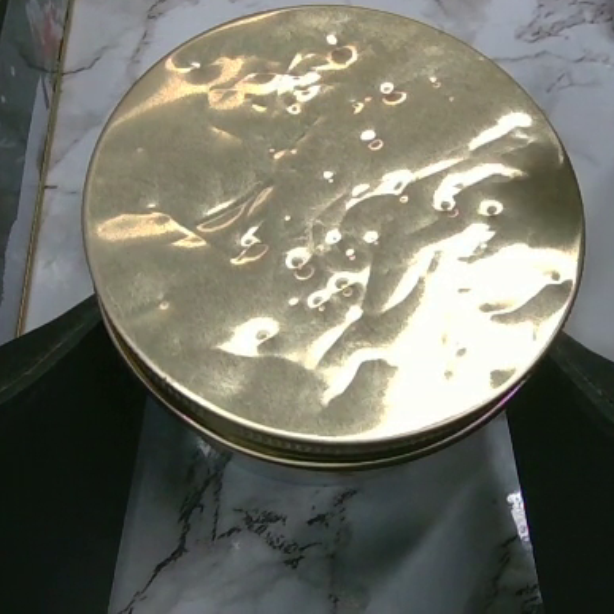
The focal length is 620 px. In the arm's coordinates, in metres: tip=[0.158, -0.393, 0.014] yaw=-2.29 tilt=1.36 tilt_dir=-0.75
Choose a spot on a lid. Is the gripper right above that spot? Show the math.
Lid: pixel (330, 226)
Going straight down, the gripper lands at: (339, 319)
Error right in the image ≈ -0.007 m
Error up in the image ≈ -0.005 m (measured in the arm's xy plane; from this camera angle, the point appears above the landing spot)
Image right, in the arm's axes = (cos(yaw), sin(yaw)) = (cos(-2.29), sin(-2.29)) = (-0.659, -0.752)
Image up, in the arm's axes = (-sin(yaw), cos(yaw)) = (0.752, -0.659)
Move = error right × image right + error up × image up = -0.007 × (-0.659, -0.752) + (-0.005) × (0.752, -0.659) = (0.001, 0.009) m
Target = tip + move = (0.158, -0.393) + (0.001, 0.009) = (0.159, -0.384) m
Length of the move = √(0.001² + 0.009²) = 0.009 m
Lined up (within 0.02 m)? 0.009 < 0.02, so yes
